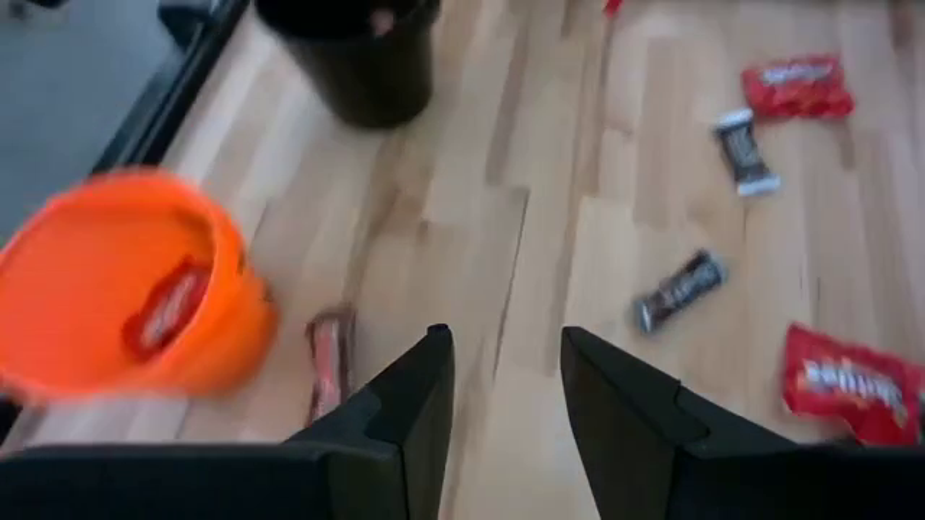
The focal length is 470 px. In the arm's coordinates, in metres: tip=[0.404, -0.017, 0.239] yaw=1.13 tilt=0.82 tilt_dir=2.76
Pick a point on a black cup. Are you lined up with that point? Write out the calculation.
Black cup: pixel (367, 70)
Where the gripper would land if lowered straight down: (506, 447)
Error right in the picture ≈ -0.098 m
Error up in the picture ≈ 0.268 m
Picture right, in the arm's axes = (cos(yaw), sin(yaw)) = (cos(1.13), sin(1.13)) = (0.427, 0.904)
Picture up, in the arm's axes = (-sin(yaw), cos(yaw)) = (-0.904, 0.427)
Move = error right × picture right + error up × picture up = -0.098 × (0.427, 0.904) + 0.268 × (-0.904, 0.427) = (-0.284, 0.026) m
New position = tip + move = (0.404, -0.017) + (-0.284, 0.026) = (0.120, 0.009) m
Distance to move = √((-0.284)² + 0.026²) = 0.285 m
Lined up (within 0.02 m)? 0.285 ≥ 0.02, so no
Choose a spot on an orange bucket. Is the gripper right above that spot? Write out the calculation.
Orange bucket: pixel (110, 236)
Where the gripper would land if lowered straight down: (506, 447)
Error right in the picture ≈ -0.276 m
Error up in the picture ≈ 0.135 m
Picture right, in the arm's axes = (cos(yaw), sin(yaw)) = (cos(1.13), sin(1.13)) = (0.427, 0.904)
Picture up, in the arm's axes = (-sin(yaw), cos(yaw)) = (-0.904, 0.427)
Move = error right × picture right + error up × picture up = -0.276 × (0.427, 0.904) + 0.135 × (-0.904, 0.427) = (-0.240, -0.192) m
New position = tip + move = (0.404, -0.017) + (-0.240, -0.192) = (0.164, -0.209) m
Distance to move = √((-0.240)² + (-0.192)²) = 0.307 m
Lined up (within 0.02 m)? 0.307 ≥ 0.02, so no
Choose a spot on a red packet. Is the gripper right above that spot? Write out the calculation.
Red packet: pixel (853, 383)
Where the gripper would land if lowered straight down: (506, 447)
Error right in the picture ≈ 0.232 m
Error up in the picture ≈ 0.035 m
Picture right, in the arm's axes = (cos(yaw), sin(yaw)) = (cos(1.13), sin(1.13)) = (0.427, 0.904)
Picture up, in the arm's axes = (-sin(yaw), cos(yaw)) = (-0.904, 0.427)
Move = error right × picture right + error up × picture up = 0.232 × (0.427, 0.904) + 0.035 × (-0.904, 0.427) = (0.067, 0.225) m
New position = tip + move = (0.404, -0.017) + (0.067, 0.225) = (0.471, 0.208) m
Distance to move = √(0.067² + 0.225²) = 0.235 m
Lined up (within 0.02 m)? 0.235 ≥ 0.02, so no
